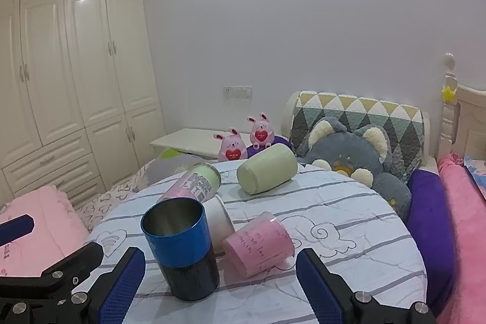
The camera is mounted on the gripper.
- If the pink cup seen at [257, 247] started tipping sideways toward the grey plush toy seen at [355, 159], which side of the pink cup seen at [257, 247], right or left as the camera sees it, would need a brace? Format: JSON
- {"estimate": "right"}
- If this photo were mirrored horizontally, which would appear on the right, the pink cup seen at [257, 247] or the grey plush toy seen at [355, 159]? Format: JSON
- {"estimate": "the pink cup"}
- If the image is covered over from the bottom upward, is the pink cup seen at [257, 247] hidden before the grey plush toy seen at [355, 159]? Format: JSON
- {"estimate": "yes"}
